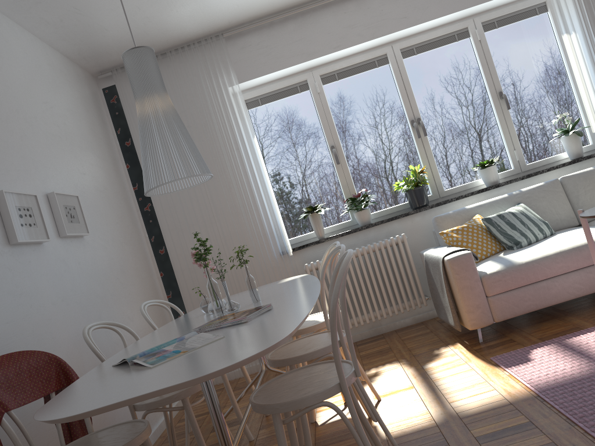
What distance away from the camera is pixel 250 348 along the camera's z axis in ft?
4.54

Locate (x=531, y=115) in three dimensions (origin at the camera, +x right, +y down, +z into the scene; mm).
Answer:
(2110, -1048, 4648)

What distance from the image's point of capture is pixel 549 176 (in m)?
4.39

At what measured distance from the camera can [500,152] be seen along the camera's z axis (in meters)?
4.66

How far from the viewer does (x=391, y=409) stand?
272cm

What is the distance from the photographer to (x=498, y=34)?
15.3 ft

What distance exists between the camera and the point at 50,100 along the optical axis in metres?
3.51

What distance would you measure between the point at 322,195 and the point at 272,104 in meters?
0.96

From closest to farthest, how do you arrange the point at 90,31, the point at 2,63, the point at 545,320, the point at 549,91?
the point at 2,63, the point at 545,320, the point at 90,31, the point at 549,91

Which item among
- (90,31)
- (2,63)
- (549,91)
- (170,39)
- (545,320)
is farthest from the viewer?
(549,91)

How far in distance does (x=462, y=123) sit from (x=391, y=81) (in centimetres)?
75

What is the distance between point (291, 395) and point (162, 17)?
322cm

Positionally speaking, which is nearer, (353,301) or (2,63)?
(2,63)

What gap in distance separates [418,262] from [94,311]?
2.63 m

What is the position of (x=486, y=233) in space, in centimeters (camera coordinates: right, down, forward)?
(140, 1, 381)

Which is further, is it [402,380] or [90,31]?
[90,31]

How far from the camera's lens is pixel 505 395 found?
2.45 metres

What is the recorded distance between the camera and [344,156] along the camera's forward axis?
15.4ft

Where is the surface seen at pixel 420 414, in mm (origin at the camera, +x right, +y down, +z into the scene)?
(607, 901, 2546)

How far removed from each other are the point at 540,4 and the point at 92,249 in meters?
4.32

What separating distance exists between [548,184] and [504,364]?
6.16 ft

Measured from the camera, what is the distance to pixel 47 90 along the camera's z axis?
3.52 metres

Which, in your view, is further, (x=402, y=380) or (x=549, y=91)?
(x=549, y=91)
